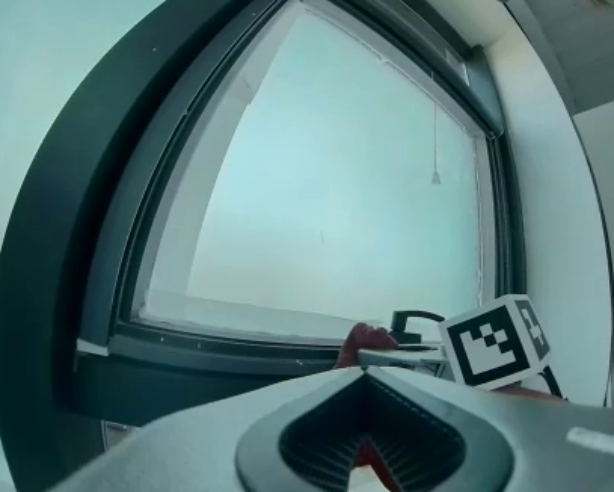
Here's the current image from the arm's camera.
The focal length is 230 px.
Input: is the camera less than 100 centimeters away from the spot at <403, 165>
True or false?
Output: True
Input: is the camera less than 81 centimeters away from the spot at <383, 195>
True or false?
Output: True
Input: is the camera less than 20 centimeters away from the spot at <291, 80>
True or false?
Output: False
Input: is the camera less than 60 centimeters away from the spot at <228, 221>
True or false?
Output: True
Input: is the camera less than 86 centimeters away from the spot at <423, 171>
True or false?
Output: True
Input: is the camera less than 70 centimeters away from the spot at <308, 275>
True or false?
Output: True
